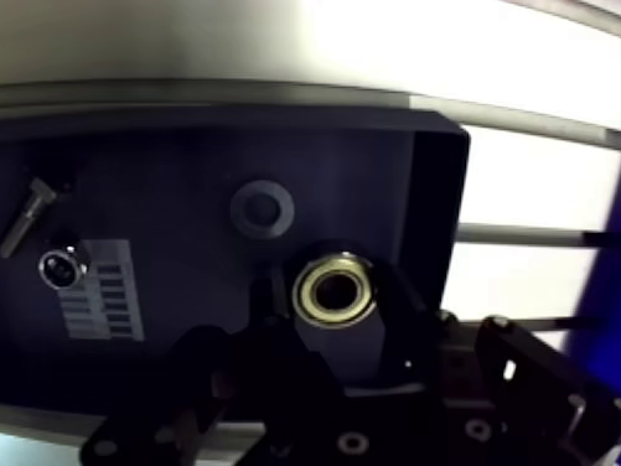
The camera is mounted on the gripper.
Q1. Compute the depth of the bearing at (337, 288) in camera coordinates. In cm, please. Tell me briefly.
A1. Depth: 18.3 centimeters.

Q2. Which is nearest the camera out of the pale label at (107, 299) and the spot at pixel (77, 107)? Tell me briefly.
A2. The spot at pixel (77, 107), I think.

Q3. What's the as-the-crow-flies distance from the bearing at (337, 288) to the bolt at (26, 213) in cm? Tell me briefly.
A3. The distance is about 12.1 centimeters.

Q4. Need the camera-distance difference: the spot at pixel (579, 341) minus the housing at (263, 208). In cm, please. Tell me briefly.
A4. My estimate is 6.3 centimeters.

